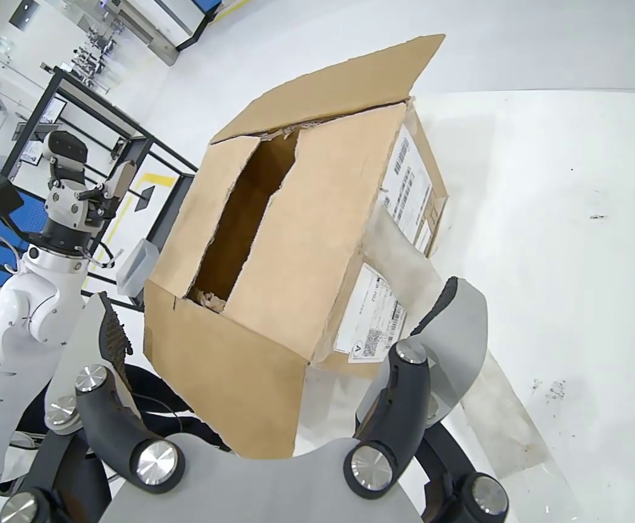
So which is further, the box at (292, 248) or the point at (167, 83)?
A) the box at (292, 248)
B) the point at (167, 83)
Answer: B) the point at (167, 83)
Which one is deeper in the image, the point at (478, 162) or the point at (402, 224)?
A) the point at (402, 224)
B) the point at (478, 162)
Answer: B) the point at (478, 162)
What distance separates the box at (292, 248) from the point at (368, 348)?
A) 7.2 cm
B) 12.3 cm
Answer: B) 12.3 cm
What is the distance between the point at (158, 11) and the point at (478, 162), measured point to point?
A) 509.7 cm
B) 800.5 cm
C) 1257.4 cm
Answer: A) 509.7 cm
Could you estimate how far the point at (185, 80) is from the camera?
A) 335.7 cm
B) 596.3 cm
Answer: A) 335.7 cm
Give the depth of the point at (368, 348) relative to the camera.
A) 49.3 cm
B) 29.0 cm
Answer: B) 29.0 cm
